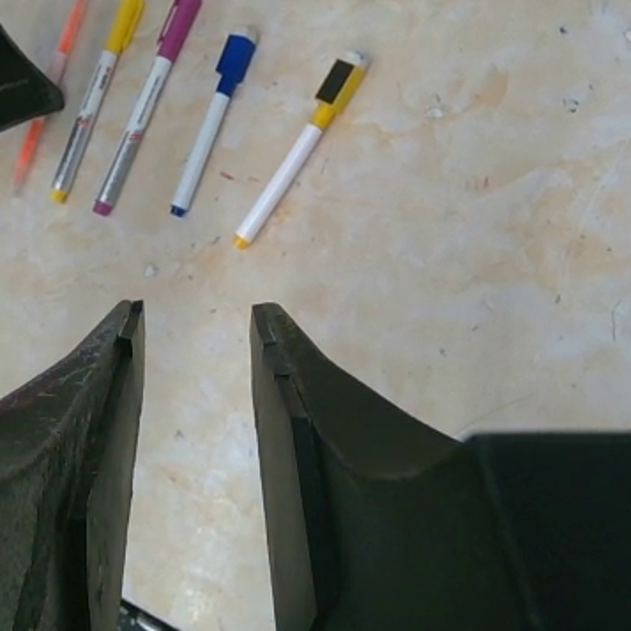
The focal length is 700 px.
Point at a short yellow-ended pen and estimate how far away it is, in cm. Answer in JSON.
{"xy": [349, 69], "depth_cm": 33.7}
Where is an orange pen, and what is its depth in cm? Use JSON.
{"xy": [59, 64], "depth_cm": 46.8}
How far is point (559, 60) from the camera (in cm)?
29.8
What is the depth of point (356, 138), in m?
0.341
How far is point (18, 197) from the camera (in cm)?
45.9
